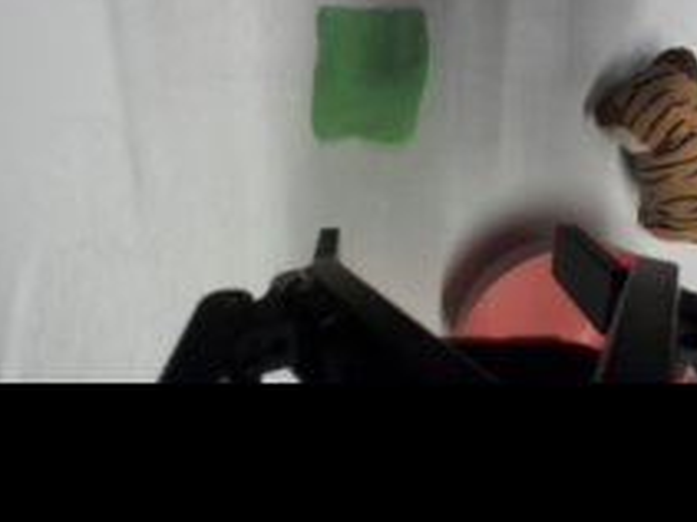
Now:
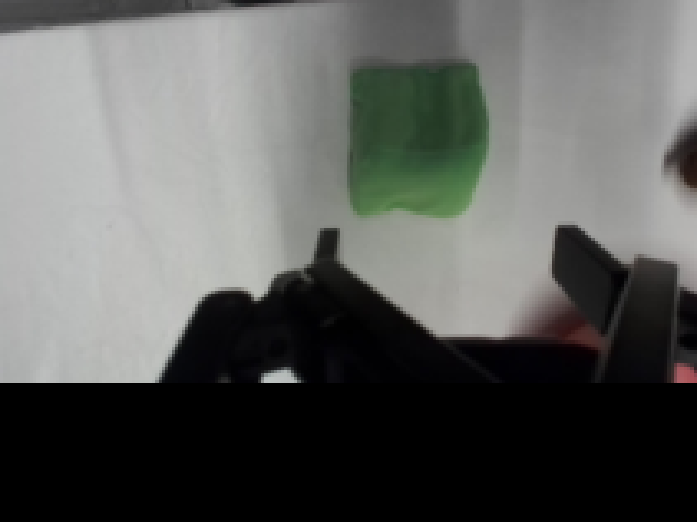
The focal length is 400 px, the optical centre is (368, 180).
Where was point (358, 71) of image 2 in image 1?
[323, 8]
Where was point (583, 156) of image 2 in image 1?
[514, 99]
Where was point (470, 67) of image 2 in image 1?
[420, 12]
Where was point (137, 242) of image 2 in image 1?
[122, 153]
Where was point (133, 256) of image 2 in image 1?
[118, 166]
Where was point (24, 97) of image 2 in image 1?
[32, 15]
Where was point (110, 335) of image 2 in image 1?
[92, 239]
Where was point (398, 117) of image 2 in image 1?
[352, 45]
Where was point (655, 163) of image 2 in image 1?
[576, 109]
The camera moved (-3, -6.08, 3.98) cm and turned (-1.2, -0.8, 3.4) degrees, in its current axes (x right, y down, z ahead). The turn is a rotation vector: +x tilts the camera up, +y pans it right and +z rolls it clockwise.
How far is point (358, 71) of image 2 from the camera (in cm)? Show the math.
In image 1: (323, 8)
Lens distortion: small
Without the rotation = (323, 8) rotated by (1.2, 0.8, -3.4) degrees = (318, 1)
Shift in y = 1 − 71 = -70 px
Pixels from centre = 1 − 180 = -179 px
Depth = (focal length × move down − pixels from centre × move ahead) ÷ shift = (400 × (-6.08) − (-179) × 3.98) ÷ (-70) = (-2432 − (-712.42)) ÷ (-70) = -1719.58 ÷ (-70) = 24.6 cm
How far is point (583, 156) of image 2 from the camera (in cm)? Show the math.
In image 1: (514, 99)
Lens distortion: small
Without the rotation = (514, 99) rotated by (1.2, 0.8, -3.4) degrees = (516, 81)
Shift in y = 81 − 156 = -75 px
Pixels from centre = 81 − 180 = -99 px
Depth = (focal length × move down − pixels from centre × move ahead) ÷ shift = (400 × (-6.08) − (-99) × 3.98) ÷ (-75) = (-2432 − (-394.02)) ÷ (-75) = -2037.98 ÷ (-75) = 27.2 cm
